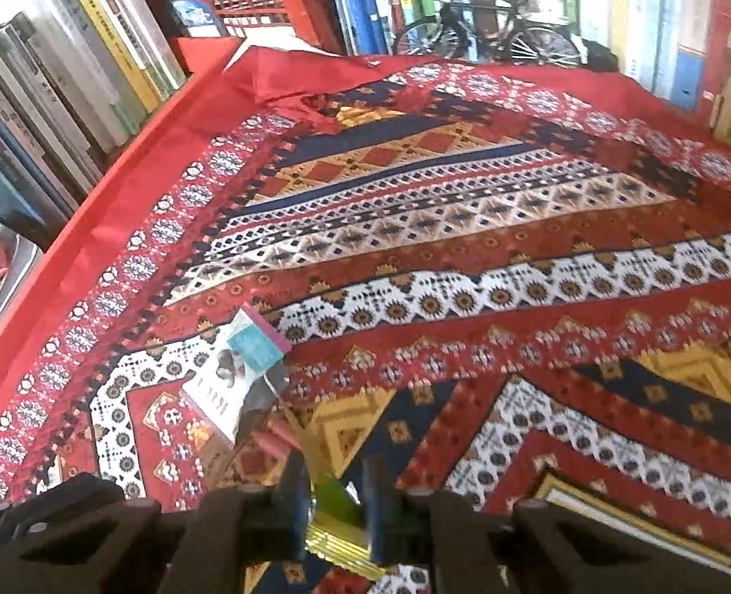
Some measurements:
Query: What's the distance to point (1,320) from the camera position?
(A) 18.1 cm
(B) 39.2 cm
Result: B
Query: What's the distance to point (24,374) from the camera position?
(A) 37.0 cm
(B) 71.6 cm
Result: A
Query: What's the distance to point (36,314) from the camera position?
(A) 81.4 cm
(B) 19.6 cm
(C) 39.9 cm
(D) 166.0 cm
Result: C
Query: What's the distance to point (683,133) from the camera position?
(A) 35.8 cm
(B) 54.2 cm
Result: A
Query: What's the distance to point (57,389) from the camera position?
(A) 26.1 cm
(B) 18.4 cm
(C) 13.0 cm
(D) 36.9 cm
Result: D
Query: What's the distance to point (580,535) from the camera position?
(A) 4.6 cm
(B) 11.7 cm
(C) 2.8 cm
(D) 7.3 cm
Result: D
